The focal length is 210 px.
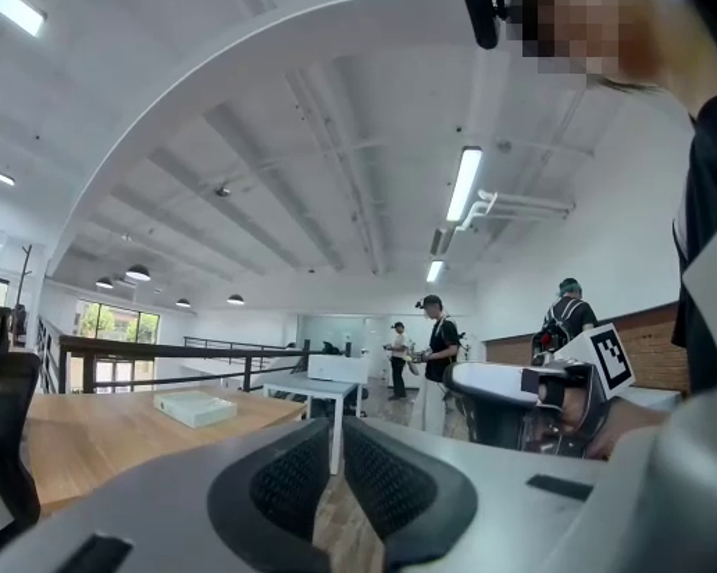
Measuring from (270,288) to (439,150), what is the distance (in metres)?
6.53

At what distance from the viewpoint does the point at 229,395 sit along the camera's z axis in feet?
3.56

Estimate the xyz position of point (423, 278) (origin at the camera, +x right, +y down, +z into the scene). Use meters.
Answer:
(2.004, -0.256, 6.527)

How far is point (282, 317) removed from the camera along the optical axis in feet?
22.41

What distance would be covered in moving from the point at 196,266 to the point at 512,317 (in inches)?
344.65

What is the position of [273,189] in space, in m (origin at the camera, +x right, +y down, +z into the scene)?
(-1.401, -1.666, 3.294)

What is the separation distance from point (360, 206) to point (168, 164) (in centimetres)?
334.5

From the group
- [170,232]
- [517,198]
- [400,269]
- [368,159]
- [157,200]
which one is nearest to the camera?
[517,198]

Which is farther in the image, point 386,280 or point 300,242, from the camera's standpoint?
point 386,280

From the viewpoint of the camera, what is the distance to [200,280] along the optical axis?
6827 millimetres

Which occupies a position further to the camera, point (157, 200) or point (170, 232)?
point (170, 232)

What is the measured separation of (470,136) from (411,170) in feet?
3.15

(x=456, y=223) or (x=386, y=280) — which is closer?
(x=456, y=223)

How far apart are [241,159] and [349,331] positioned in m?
5.55

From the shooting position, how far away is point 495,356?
460.2 centimetres

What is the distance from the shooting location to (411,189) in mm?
3289

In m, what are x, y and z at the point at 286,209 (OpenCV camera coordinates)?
(-1.313, -1.476, 3.773)

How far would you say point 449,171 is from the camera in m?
2.81

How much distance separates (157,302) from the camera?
5.64 metres

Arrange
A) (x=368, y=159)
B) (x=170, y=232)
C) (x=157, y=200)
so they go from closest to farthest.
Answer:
(x=368, y=159), (x=157, y=200), (x=170, y=232)

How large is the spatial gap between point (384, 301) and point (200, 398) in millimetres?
6011

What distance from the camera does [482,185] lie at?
9.250 feet

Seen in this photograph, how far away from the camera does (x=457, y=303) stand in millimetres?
6132
